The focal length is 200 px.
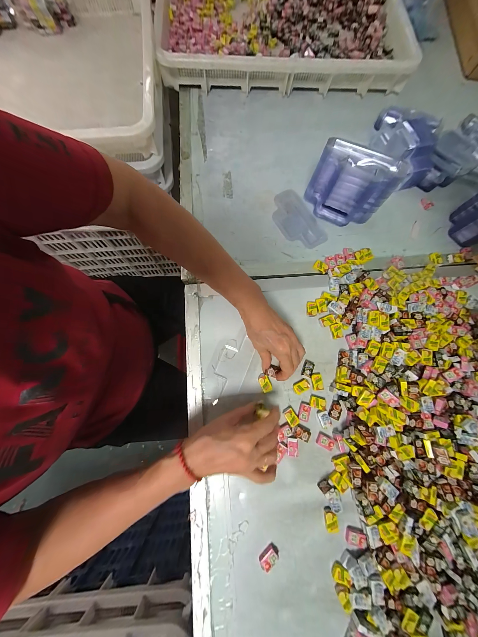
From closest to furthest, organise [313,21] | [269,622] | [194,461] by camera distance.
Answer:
[194,461], [269,622], [313,21]

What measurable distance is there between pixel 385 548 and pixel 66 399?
47.6 centimetres

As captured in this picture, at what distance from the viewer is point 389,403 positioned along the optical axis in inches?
12.44

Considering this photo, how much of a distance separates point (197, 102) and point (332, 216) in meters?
0.46

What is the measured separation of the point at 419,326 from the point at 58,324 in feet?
1.71

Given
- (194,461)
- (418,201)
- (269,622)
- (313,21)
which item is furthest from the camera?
(313,21)

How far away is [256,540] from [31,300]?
16.49 inches

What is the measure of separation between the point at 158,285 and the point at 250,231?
0.868 feet

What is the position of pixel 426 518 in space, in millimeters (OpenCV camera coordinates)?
(270, 289, 291)

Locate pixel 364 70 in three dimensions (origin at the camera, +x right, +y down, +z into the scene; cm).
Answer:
(29.9, -58.9, 48.0)

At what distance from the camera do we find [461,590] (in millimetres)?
276

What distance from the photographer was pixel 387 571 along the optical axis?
0.949 ft

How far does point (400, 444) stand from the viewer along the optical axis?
30.7 centimetres

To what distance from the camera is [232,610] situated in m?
0.28

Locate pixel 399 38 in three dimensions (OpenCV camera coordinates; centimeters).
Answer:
(40.2, -70.2, 50.6)

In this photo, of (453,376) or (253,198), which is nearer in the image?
(453,376)

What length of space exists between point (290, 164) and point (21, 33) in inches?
28.94

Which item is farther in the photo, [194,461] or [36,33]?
[36,33]

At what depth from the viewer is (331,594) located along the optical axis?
0.938 ft

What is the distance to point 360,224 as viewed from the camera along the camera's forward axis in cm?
43.4

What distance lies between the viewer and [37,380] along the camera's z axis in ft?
0.59

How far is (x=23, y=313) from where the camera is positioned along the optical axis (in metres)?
0.18

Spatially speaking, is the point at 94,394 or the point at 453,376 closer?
the point at 94,394
